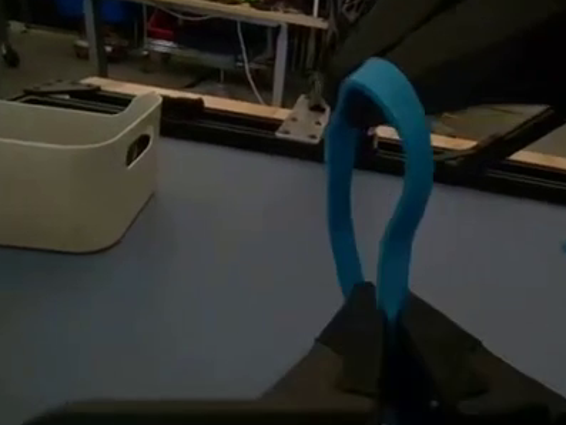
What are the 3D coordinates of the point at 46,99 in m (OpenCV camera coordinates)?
(-0.264, -0.128, 0.564)

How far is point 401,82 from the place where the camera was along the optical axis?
2.89 inches

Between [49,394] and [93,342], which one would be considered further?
[93,342]

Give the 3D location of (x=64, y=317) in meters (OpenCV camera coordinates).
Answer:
(-0.124, 0.061, 0.282)

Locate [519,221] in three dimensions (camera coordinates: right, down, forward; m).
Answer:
(0.238, 0.009, 0.438)

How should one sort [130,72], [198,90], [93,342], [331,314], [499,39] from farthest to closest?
[130,72], [198,90], [331,314], [93,342], [499,39]

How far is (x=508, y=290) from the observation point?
13.19 inches

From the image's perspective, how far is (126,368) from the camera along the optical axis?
250 millimetres

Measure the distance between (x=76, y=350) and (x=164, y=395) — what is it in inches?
2.31

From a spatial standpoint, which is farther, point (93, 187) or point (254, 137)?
point (254, 137)

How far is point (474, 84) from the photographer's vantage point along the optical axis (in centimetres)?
9.4

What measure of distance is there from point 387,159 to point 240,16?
91.94 inches

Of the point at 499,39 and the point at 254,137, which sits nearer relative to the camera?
the point at 499,39

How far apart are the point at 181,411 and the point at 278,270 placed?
0.30m

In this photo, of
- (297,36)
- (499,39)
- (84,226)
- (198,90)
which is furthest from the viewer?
(198,90)

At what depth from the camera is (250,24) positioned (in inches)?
111.27

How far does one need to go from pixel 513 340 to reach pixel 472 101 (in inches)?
9.55

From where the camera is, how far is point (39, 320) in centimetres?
27.9

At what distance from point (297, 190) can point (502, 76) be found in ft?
1.19

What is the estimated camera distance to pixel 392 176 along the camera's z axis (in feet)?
1.67

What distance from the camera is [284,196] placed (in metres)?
0.44

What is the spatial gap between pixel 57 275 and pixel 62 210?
0.138 feet

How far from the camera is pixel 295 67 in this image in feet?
10.00
